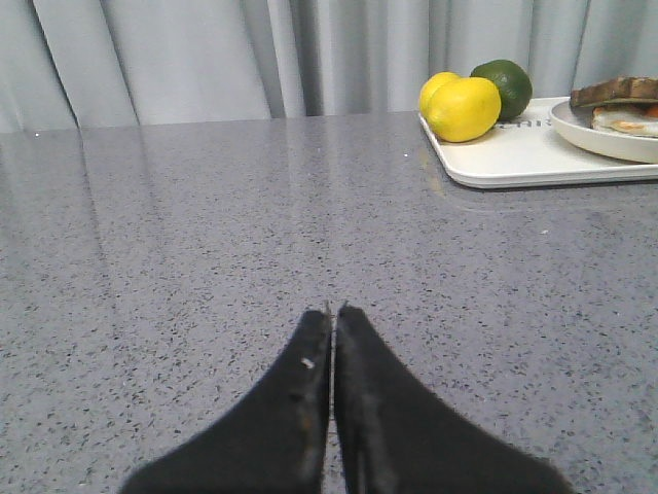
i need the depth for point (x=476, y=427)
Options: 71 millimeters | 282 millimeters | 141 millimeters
71 millimeters
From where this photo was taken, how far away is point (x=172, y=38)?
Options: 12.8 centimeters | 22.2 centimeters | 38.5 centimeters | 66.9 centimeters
66.9 centimeters
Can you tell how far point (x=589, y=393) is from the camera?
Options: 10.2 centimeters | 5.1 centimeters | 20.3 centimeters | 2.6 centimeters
20.3 centimeters
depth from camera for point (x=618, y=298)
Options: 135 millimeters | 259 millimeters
259 millimeters
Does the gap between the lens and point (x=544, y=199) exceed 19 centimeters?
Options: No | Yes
Yes
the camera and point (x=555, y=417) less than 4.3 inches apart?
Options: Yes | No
No
